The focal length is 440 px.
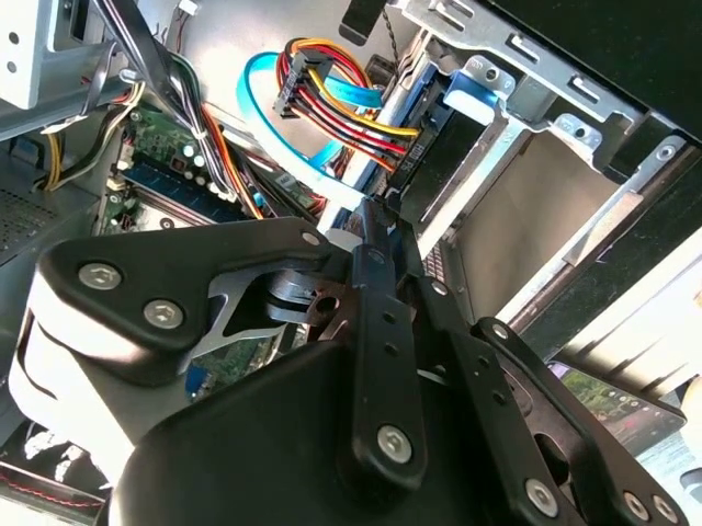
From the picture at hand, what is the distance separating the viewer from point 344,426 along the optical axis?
0.066 m

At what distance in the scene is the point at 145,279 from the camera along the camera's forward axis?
76 millimetres

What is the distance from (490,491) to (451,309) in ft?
0.180

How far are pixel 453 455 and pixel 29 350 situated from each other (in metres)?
0.078

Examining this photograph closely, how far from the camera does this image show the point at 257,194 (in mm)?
277

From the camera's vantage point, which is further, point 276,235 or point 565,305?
point 565,305

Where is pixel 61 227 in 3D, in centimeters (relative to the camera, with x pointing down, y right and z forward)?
(-2.4, -21.1, 31.5)

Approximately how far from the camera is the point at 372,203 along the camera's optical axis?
0.156 meters

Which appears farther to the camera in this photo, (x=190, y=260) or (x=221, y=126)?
(x=221, y=126)

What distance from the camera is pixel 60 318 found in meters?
0.068

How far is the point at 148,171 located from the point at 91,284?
0.875 ft

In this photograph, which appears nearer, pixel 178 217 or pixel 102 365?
pixel 102 365

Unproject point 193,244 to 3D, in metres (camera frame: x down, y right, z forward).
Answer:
(-0.003, -0.033, 0.091)

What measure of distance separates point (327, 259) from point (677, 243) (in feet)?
0.381

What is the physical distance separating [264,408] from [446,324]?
0.056m

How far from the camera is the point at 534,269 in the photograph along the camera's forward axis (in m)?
0.208

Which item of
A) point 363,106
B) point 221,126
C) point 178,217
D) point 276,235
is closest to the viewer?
point 276,235

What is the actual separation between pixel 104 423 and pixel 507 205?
9.84 inches

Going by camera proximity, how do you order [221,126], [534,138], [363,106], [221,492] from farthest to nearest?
1. [221,126]
2. [534,138]
3. [363,106]
4. [221,492]

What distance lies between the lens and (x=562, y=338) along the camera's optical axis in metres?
0.165

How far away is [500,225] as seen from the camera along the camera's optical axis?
263mm

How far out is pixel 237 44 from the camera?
0.288m

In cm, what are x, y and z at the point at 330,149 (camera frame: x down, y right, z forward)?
(-6.5, -1.1, 25.3)
